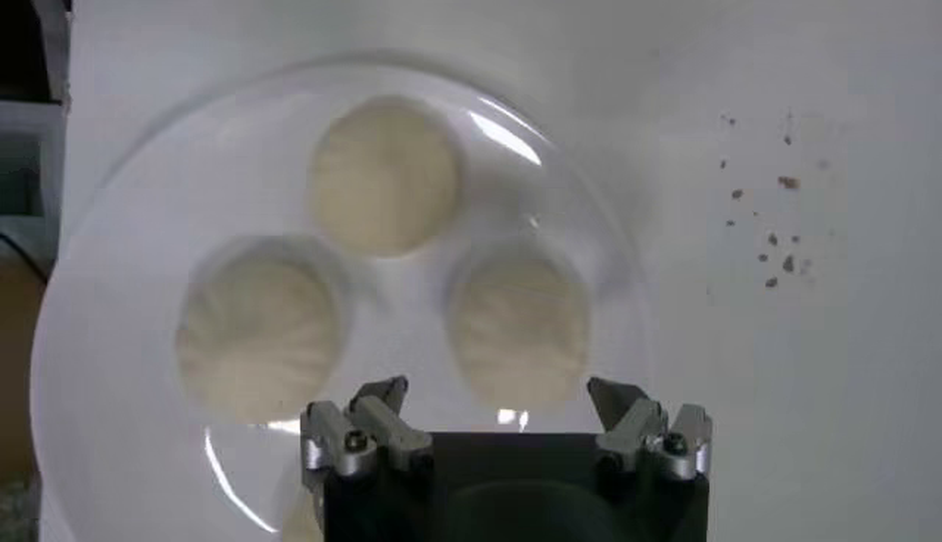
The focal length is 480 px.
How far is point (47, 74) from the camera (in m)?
0.70
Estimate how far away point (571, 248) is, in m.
0.29
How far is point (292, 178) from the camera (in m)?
0.27
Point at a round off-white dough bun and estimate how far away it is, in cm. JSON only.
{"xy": [384, 190], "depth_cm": 27.6}
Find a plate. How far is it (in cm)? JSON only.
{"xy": [162, 473], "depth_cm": 25.4}
